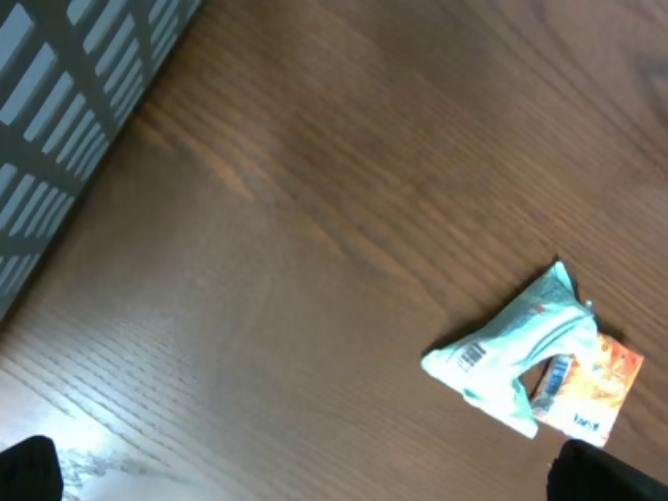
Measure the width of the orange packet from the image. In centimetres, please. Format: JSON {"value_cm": 5.7}
